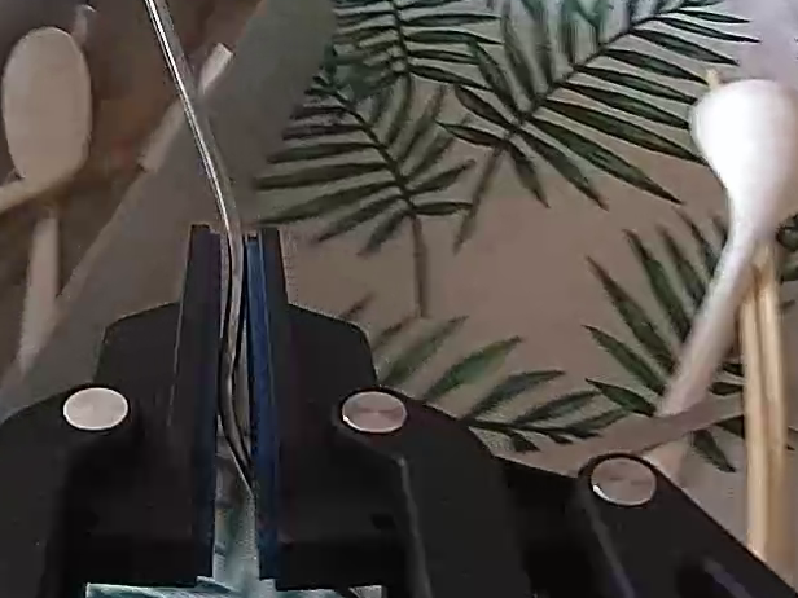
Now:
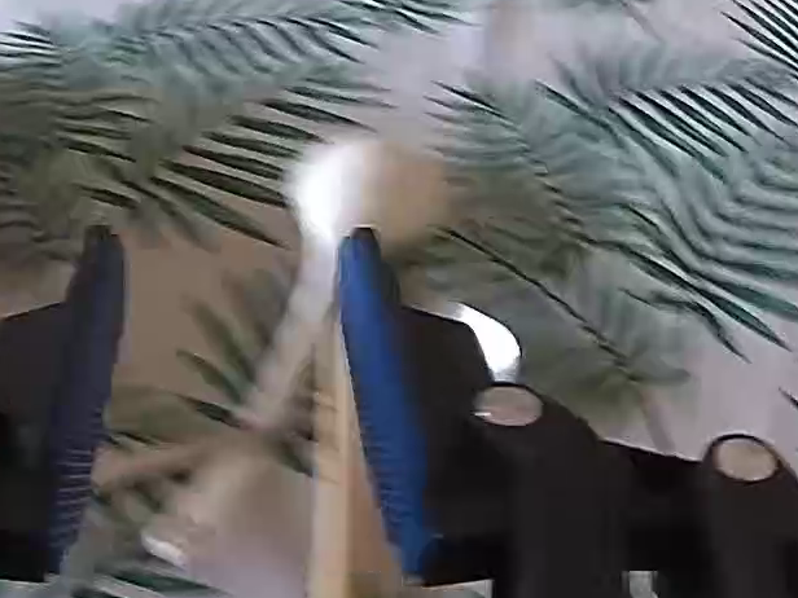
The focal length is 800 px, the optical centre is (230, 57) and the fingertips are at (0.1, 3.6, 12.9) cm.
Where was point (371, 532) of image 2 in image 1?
[792, 534]
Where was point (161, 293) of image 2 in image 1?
[557, 256]
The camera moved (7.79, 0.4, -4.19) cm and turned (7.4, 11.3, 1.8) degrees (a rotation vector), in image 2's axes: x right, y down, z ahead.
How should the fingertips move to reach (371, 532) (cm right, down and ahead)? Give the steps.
In image 1: (792, 534)
Lens distortion: too large to triangulate
Depth by eye: about 19.1 cm
Right of the camera: about 3.9 cm
Down from the camera: about 13.2 cm
Offset = (right, down, depth) - fingertips = (3.9, 13.2, 19.1) - (0.1, 3.6, 12.9) = (3.8, 9.6, 6.2) cm
Between the fingers? no
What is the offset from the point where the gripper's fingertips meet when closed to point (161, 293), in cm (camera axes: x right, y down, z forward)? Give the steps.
In image 1: (557, 256)
Lens distortion: too large to triangulate
Depth by eye: about 26.4 cm
Right of the camera: about -2.4 cm
Down from the camera: about 8.1 cm
Offset = (right, down, depth) - fingertips = (-2.4, 8.1, 26.4) - (0.1, 3.6, 12.9) = (-2.5, 4.5, 13.5) cm
Between the fingers? no
